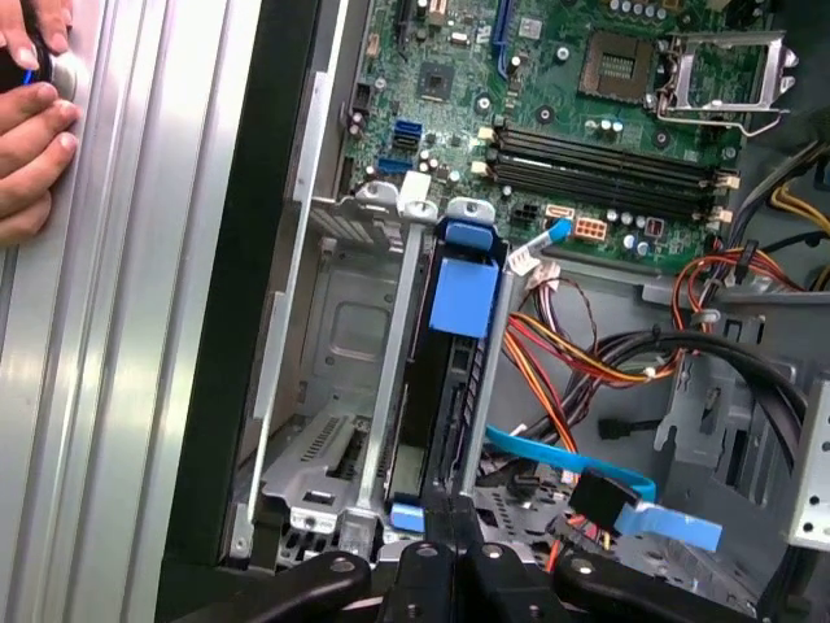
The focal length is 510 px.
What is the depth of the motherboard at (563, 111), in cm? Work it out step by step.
Physical size ≈ 24.5 cm
Edge pixels: (359, 75), (742, 143)
Size in the image = √((742 − 359)² + (143 − 75)²) = 389 px
Depth = focal length × physical size / size in the image = 510 × 24.5 / 389 = 32.1 cm
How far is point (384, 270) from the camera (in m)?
0.341
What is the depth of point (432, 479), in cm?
19.2
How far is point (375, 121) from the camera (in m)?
0.322
